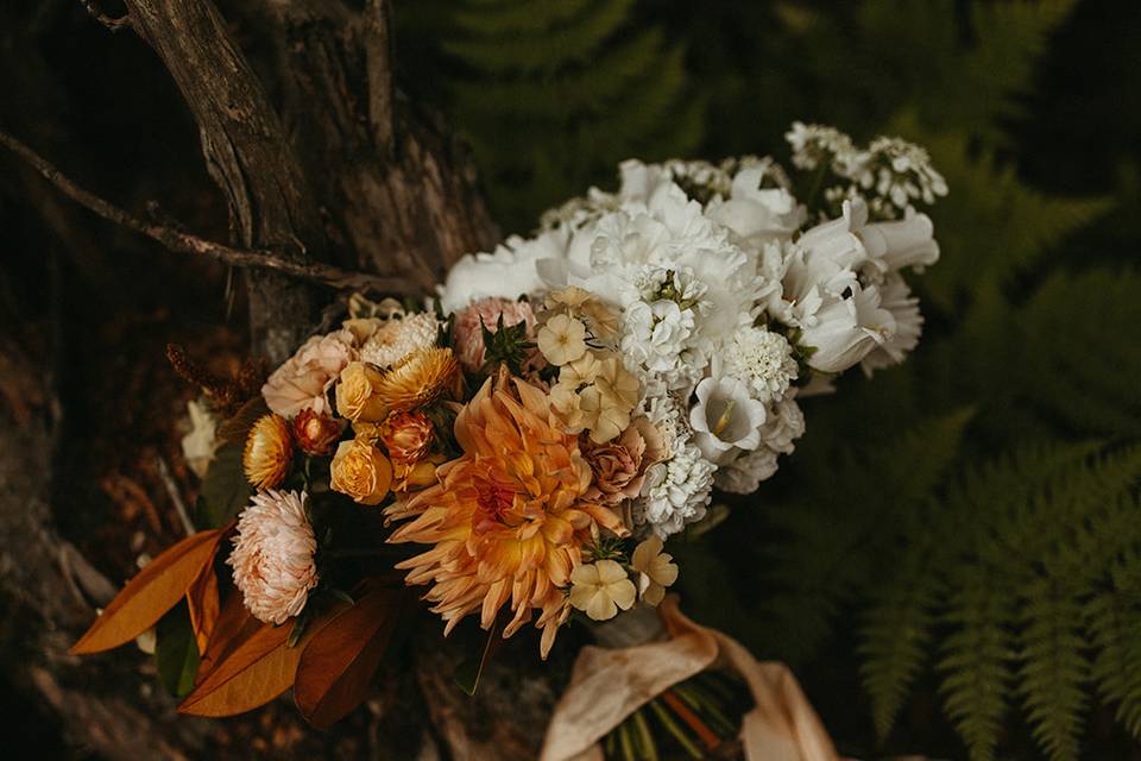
- Distance of the orange dahlia from the lens?
- 19.6 in.
- camera to the rust-colored leaf at pixel 248,665 distance pls
- 21.4 in.
- How much is the distance from the orange dahlia at pixel 505,514 to the floral bouquet at pixel 530,421?
- 1.6 in.
- What's the depth to the floral bouquet?
- 19.5 in.
- Based on this photo, what's the distance between the rust-colored leaf at pixel 248,665 and point 1136,354?
- 23.8 in.
- what is distance of point 121,357 to the camera
- 29.4 in.
- dist point 314,369 to point 1008,563?
- 17.0 in.
